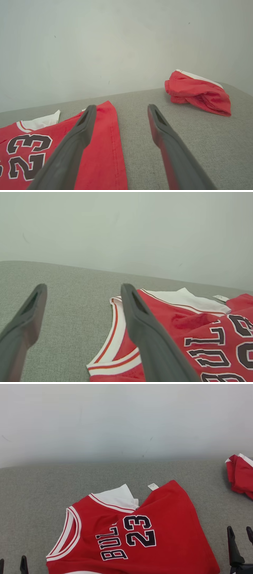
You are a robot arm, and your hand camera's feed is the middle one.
direct distance the surface at 173,249–the surface at 93,203 (mm) ... 307
measured depth of the surface at 127,375 (mm) ... 217
lens-to-surface at 112,306 distance (mm) ... 324
viewer distance to the surface at 165,210 (mm) ... 609
camera range to the surface at 93,203 (mm) ... 557
est. distance the surface at 127,375 to the surface at 165,210 (mm) ... 529
range to the surface at 173,249 (mm) ... 672
